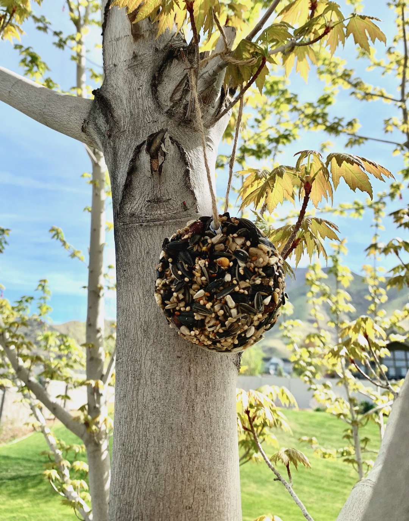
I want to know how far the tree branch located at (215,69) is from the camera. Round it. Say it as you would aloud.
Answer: Thirty-seven centimetres
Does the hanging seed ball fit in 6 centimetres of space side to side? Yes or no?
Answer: No
